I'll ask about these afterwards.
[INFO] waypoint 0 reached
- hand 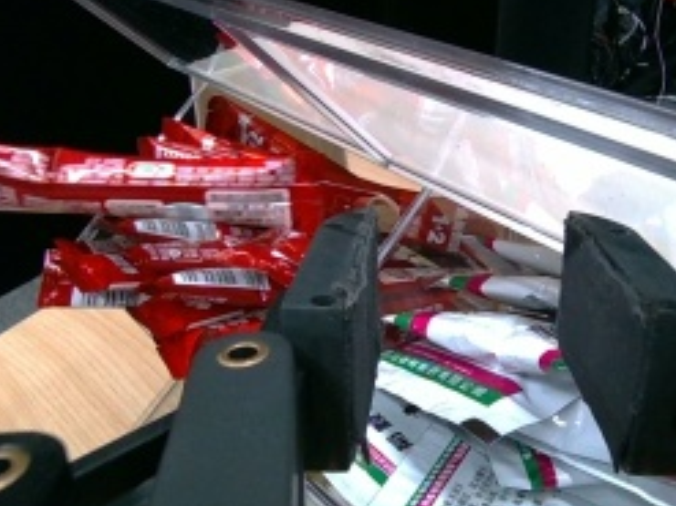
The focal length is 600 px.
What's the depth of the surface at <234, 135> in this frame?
26.2 centimeters.
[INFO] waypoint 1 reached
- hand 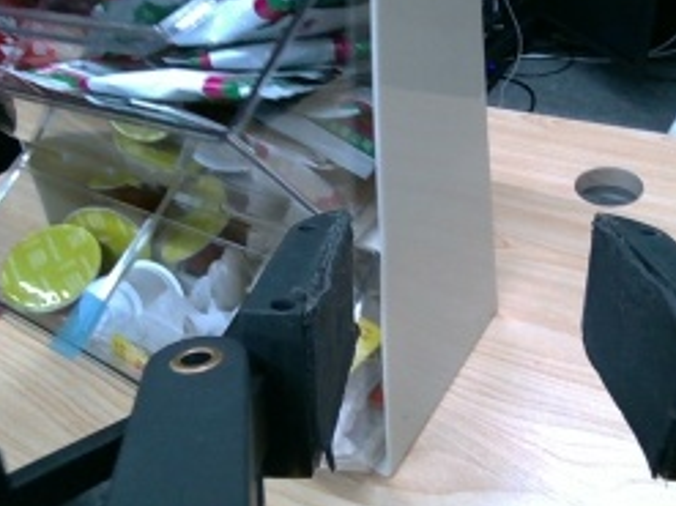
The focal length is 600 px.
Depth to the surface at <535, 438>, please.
29.3 centimeters.
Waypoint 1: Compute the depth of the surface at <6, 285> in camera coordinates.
34.4 centimeters.
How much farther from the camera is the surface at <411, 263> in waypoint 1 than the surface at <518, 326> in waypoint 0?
9.4 centimeters.
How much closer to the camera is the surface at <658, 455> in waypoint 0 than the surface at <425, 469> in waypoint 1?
22.4 centimeters.
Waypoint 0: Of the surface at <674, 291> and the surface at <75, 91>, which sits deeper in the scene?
The surface at <75, 91>.
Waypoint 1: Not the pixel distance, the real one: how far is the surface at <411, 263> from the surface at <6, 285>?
22.5 centimeters.
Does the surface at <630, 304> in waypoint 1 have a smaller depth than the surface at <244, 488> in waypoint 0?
No.
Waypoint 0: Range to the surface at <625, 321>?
7.2 centimeters.
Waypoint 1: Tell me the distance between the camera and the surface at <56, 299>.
33.7 centimeters.
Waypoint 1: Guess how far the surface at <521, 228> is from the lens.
40.9 centimeters.
